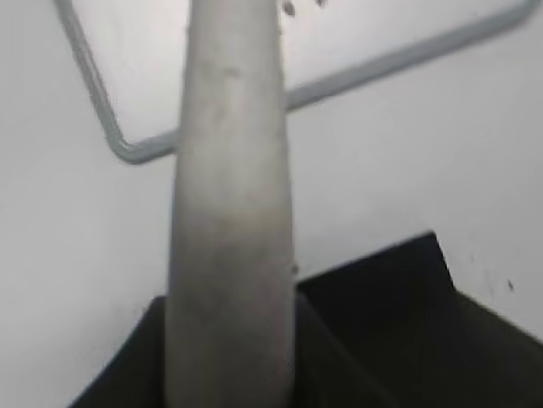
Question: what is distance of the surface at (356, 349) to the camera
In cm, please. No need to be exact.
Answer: 29 centimeters

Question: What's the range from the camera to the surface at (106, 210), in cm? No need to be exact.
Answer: 31 centimeters

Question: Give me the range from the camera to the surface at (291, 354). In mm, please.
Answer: 91 millimeters

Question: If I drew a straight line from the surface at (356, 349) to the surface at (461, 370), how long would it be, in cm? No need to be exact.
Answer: 6 centimeters

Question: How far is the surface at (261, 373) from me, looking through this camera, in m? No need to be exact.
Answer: 0.08 meters

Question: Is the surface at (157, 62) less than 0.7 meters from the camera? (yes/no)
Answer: Yes

